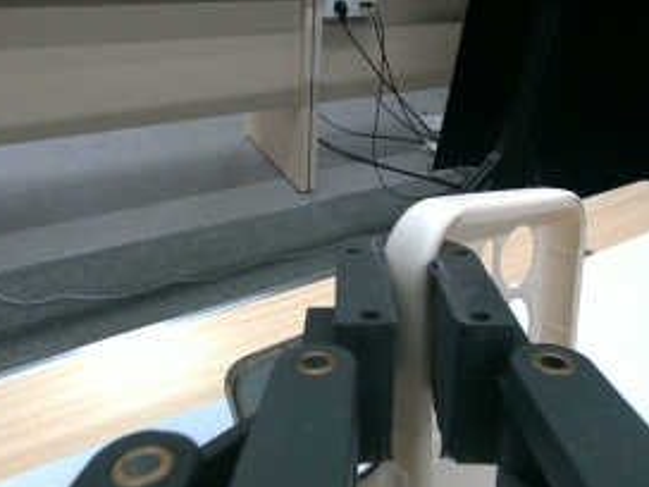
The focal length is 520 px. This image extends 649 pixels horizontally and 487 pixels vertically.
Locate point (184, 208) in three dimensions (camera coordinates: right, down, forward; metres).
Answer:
(-0.455, -0.114, 1.743)

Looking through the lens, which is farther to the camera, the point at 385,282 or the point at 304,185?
the point at 304,185

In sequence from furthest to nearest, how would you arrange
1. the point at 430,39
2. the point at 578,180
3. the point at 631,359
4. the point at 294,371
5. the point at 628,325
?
the point at 430,39 > the point at 578,180 > the point at 628,325 > the point at 631,359 > the point at 294,371

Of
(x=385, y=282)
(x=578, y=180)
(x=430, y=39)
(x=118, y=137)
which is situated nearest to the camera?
(x=385, y=282)

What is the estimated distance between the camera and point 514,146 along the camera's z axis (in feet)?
4.796

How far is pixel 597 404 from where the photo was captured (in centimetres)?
6.1

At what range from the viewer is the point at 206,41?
1428 mm

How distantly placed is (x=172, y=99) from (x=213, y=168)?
0.510 metres

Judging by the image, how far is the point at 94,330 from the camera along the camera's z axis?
1.292 m

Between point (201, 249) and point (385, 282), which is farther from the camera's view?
point (201, 249)

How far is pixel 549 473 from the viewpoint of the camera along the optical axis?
58 mm

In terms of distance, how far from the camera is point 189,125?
7.525ft

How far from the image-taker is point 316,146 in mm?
1765

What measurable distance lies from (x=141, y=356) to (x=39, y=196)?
5.359 feet

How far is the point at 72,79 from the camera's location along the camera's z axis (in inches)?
53.12

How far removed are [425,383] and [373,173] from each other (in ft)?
6.314

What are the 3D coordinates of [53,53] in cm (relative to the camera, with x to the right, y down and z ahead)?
(-65.4, -46.1, 130.0)

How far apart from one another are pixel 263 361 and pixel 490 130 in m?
1.498

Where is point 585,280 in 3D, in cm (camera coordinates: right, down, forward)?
(23.1, 3.3, 44.1)

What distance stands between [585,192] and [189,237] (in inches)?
45.26

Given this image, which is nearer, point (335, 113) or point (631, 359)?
point (631, 359)

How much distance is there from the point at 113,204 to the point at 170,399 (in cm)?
154.0

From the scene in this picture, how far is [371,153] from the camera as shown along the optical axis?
211.7 centimetres
